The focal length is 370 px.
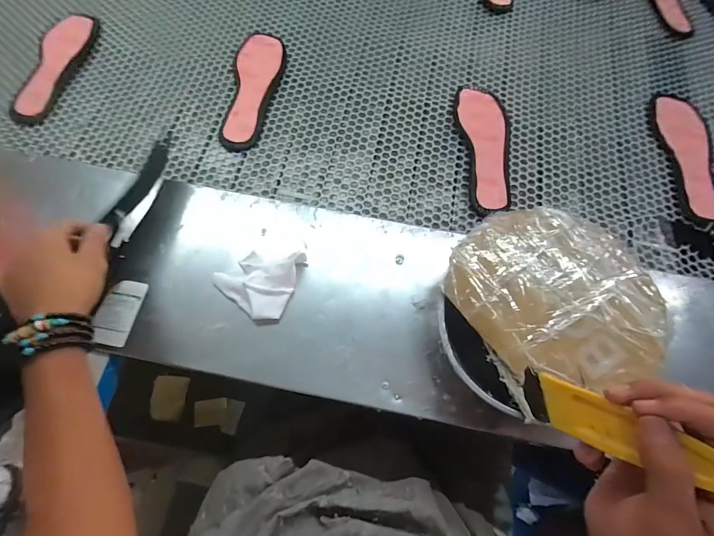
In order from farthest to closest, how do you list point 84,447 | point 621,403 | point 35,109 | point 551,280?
point 35,109 → point 551,280 → point 84,447 → point 621,403

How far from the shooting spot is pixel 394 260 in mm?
485

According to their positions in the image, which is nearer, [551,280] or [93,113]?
[551,280]

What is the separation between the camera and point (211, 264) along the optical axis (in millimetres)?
474

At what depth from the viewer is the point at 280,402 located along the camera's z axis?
21.98 inches

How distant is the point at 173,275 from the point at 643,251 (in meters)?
0.639

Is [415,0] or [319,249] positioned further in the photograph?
[415,0]

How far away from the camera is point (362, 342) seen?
44.5 centimetres

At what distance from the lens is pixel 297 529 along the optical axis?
45.2 cm

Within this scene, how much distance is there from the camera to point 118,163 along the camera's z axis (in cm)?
56.3

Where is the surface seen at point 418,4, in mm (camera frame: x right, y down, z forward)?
(120, -513, 715)

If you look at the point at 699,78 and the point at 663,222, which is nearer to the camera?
the point at 663,222

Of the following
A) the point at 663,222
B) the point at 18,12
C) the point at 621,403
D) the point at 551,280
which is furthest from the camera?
the point at 18,12

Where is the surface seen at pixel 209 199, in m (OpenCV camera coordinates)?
(-0.205, -0.096, 0.514)

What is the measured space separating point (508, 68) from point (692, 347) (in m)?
0.521

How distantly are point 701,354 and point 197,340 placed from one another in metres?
0.630

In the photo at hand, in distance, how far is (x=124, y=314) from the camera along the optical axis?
1.453 ft

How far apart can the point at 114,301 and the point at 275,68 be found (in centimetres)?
45.0

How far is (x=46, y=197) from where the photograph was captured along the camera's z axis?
513 mm

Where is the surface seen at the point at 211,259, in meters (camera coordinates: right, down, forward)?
(-0.188, -0.012, 0.477)

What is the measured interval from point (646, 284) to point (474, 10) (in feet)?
1.999

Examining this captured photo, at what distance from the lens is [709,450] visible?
0.671ft

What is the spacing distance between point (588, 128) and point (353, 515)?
679mm
